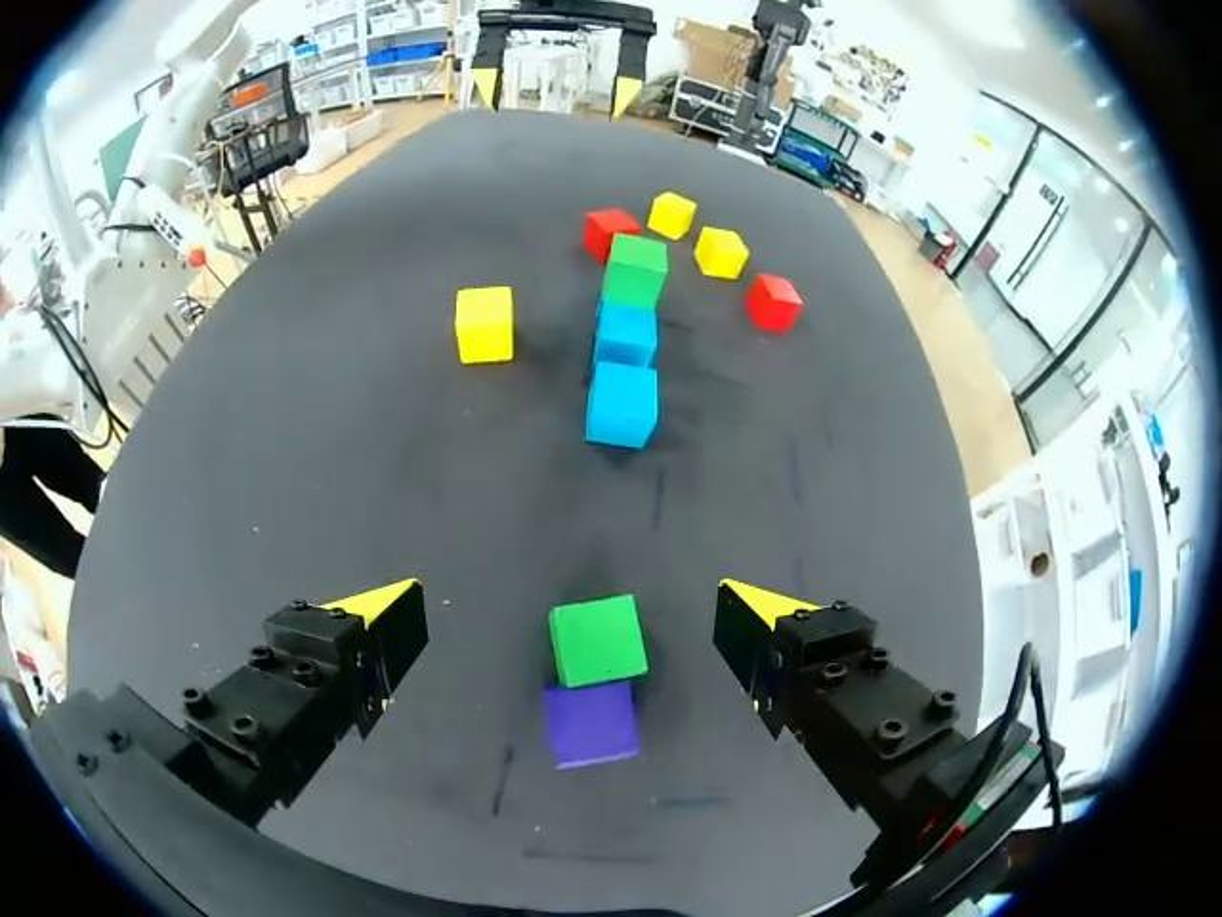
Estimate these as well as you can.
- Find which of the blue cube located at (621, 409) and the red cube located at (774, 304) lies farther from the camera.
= red cube
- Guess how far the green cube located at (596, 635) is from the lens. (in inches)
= 5
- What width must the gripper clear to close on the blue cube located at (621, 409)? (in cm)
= 3
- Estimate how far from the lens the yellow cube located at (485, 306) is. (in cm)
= 20
